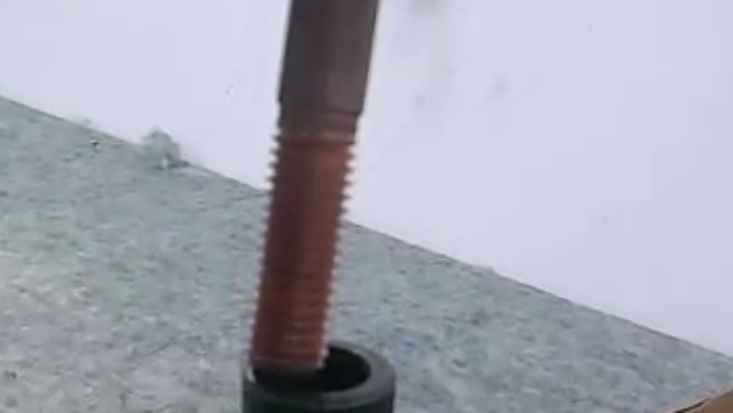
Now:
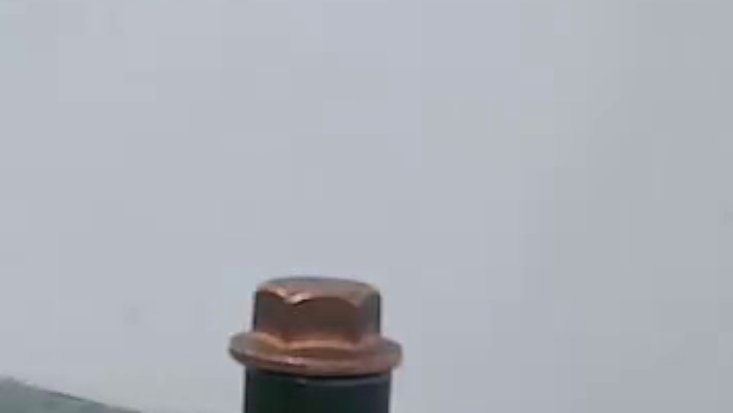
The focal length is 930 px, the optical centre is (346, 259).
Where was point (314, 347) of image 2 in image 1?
moved
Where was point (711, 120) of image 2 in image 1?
out of view
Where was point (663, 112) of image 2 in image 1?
out of view
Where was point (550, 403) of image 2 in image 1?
out of view
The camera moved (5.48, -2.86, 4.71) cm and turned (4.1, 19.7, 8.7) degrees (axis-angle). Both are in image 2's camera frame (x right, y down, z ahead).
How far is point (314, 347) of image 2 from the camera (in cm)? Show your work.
Same point in image 1: it moved, so can't triangulate
Estimated depth: about 11.2 cm
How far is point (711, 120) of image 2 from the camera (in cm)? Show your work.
Same point in image 1: out of view, so can't triangulate
Estimated depth: about 38.5 cm
